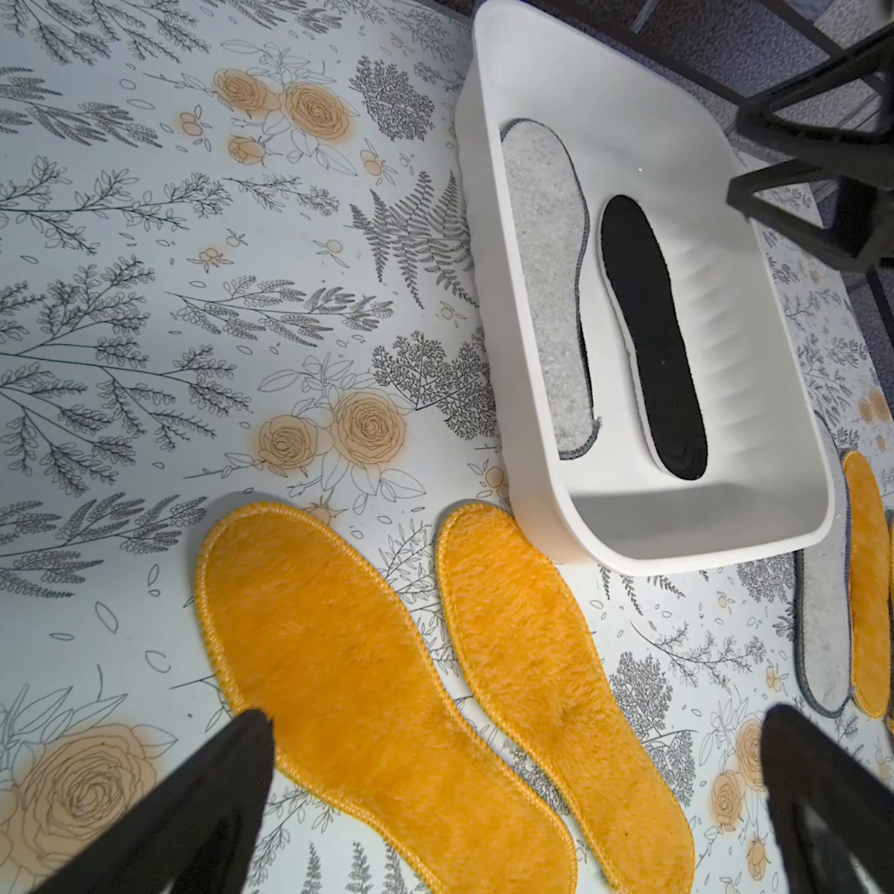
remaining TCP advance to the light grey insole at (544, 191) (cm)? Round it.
35
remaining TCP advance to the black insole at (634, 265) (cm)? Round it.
36
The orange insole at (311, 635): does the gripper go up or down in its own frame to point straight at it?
down
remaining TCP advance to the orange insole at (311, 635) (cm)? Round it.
10
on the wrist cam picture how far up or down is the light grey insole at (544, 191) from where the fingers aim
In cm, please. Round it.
up 8
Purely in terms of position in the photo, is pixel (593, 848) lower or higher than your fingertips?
lower
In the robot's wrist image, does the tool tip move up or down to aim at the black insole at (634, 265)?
up
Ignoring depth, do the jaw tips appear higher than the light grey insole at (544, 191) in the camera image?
no
